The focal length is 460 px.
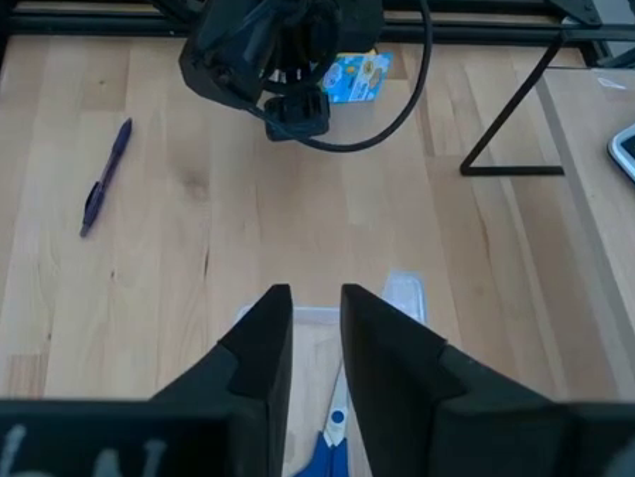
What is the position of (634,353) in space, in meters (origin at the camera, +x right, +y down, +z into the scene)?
(0.205, 0.075, 0.323)

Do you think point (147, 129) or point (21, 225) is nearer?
point (21, 225)

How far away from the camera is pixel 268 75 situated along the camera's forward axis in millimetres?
362

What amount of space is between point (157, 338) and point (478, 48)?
529mm

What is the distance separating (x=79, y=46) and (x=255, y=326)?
0.56 metres

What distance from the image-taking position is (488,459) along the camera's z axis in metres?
0.05

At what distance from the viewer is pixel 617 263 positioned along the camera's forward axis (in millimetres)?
341

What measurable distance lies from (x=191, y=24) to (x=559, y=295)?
0.50 meters

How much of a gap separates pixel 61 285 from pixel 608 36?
67.7cm

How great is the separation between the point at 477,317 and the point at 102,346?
0.36 metres

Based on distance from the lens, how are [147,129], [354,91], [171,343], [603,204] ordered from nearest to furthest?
[603,204] → [171,343] → [147,129] → [354,91]

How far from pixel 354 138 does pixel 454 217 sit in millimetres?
139

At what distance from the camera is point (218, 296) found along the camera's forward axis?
427 millimetres

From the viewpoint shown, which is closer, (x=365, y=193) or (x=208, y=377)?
(x=208, y=377)

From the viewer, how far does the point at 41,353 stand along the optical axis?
378 millimetres

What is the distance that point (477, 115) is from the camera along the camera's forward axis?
0.57 m

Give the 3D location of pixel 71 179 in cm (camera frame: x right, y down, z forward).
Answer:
(-25.4, -6.1, 44.5)

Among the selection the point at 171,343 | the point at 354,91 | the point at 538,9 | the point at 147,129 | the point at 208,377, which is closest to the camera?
the point at 208,377

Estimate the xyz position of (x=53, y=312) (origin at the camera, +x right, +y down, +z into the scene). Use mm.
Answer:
(-242, 68, 393)

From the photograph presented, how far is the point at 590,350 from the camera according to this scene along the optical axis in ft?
1.57

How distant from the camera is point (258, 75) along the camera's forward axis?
12.64 inches

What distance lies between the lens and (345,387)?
41.8 centimetres

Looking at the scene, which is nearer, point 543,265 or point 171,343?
point 171,343
